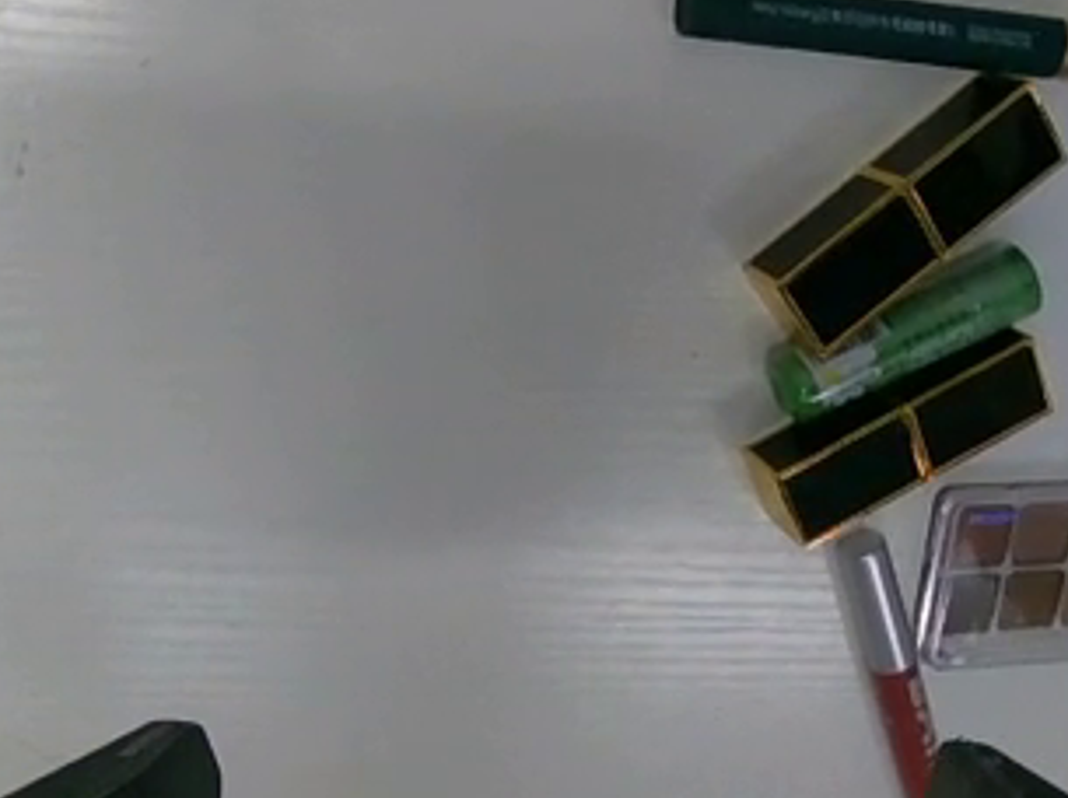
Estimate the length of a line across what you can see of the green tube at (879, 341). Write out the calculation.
Actual size ≈ 6.9 cm
Edge pixels: (776, 390), (1036, 268)
Apparent size = √((1036 − 776)² + (390 − 268)²) = 287 px
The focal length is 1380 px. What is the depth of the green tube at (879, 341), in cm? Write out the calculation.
Depth = focal length × actual size / apparent size = 1380 × 6.9 / 287 = 33.2 cm
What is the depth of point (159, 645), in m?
0.328
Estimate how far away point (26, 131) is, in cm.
27.4
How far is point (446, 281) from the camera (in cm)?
31.1
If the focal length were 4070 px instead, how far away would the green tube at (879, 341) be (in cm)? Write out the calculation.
Depth = focal length × actual size / apparent size = 4070 × 6.9 / 287 = 97.9 cm
